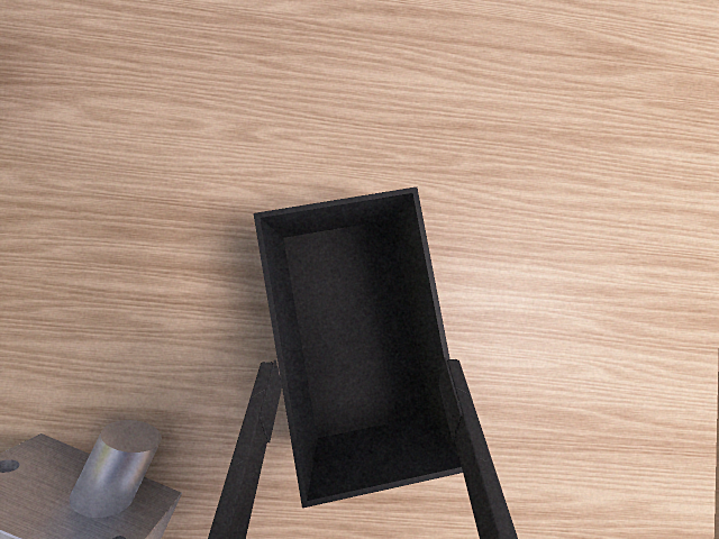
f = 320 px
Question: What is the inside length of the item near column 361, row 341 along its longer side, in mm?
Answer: 131

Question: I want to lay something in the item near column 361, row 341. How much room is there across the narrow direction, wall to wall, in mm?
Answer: 74

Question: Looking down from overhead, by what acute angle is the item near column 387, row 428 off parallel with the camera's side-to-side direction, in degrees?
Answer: 80

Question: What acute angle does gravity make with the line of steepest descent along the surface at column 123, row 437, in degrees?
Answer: 0

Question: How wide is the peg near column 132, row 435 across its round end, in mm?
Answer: 30

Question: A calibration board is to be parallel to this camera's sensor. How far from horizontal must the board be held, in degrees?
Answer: 4

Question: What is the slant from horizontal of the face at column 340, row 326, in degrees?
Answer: 0

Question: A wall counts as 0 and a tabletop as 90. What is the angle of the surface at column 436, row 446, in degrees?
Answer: 0

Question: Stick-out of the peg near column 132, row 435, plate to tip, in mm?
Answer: 35

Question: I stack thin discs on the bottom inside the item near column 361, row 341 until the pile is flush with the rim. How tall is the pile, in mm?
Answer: 60

